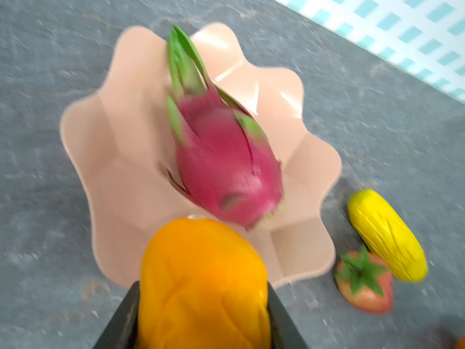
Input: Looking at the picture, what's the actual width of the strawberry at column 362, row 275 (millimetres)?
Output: 52 mm
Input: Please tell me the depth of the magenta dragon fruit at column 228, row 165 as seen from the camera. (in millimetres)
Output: 186 mm
